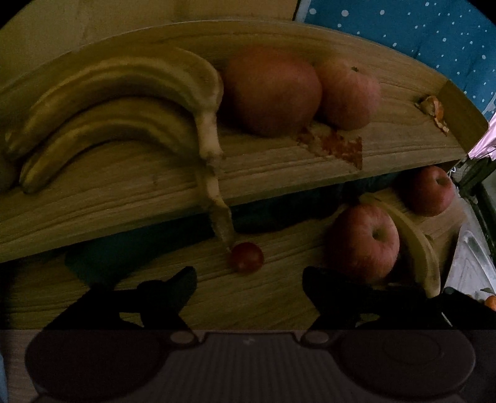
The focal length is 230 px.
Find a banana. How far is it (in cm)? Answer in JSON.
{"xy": [412, 242], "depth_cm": 16.8}
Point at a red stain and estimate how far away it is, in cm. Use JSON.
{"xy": [335, 146], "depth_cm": 16.9}
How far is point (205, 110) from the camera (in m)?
0.11
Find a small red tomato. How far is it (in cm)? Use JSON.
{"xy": [247, 257], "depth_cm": 17.3}
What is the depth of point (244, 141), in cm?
15.3
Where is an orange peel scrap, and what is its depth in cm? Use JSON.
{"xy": [434, 108], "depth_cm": 23.3}
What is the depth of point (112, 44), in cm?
9.8
